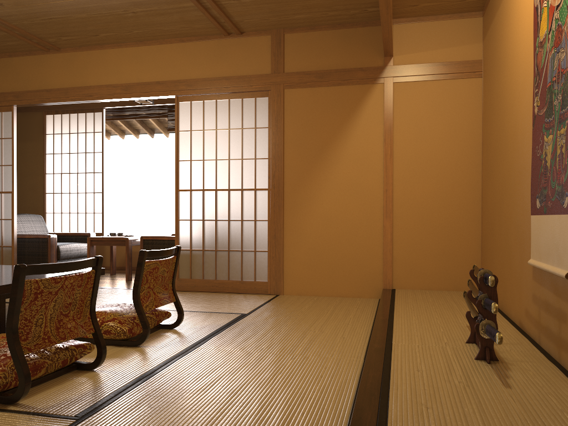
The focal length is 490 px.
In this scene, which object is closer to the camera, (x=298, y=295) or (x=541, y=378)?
(x=541, y=378)

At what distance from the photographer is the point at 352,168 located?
4.48m

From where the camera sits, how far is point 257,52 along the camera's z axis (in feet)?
15.4

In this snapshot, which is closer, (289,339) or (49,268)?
(49,268)

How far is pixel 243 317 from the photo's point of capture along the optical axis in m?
3.60

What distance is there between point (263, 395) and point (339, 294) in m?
2.58

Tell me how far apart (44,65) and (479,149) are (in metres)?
4.47

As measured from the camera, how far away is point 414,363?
2.15 metres

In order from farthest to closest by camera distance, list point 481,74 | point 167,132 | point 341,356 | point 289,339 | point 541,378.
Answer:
point 167,132, point 481,74, point 289,339, point 341,356, point 541,378

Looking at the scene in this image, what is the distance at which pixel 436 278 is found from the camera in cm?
432

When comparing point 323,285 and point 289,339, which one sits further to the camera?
point 323,285

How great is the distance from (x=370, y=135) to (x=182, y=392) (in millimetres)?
3074

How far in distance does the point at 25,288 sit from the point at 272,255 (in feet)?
9.42

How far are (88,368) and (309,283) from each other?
100 inches

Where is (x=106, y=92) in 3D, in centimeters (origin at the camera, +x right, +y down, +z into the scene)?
(-182, -134, 503)

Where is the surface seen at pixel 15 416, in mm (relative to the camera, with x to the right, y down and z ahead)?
(-978, 706, 1794)

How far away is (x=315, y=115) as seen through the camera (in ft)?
14.9

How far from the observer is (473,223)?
4245 millimetres

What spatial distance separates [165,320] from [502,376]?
229 centimetres

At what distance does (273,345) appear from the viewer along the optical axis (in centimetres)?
282

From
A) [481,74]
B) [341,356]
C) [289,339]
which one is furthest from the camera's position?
[481,74]

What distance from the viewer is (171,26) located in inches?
180

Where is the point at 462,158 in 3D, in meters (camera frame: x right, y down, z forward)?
(1.55, -0.56, 4.26)
